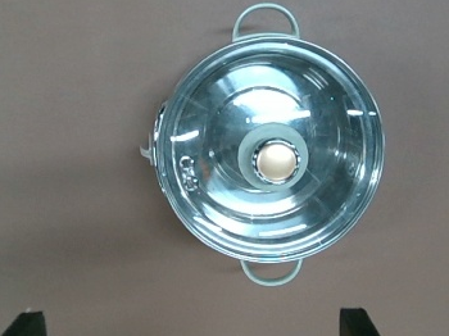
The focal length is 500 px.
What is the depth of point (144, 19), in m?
0.634
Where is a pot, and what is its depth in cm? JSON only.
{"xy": [264, 151], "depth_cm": 47.2}
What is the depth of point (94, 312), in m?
0.678
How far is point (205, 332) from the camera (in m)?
0.685
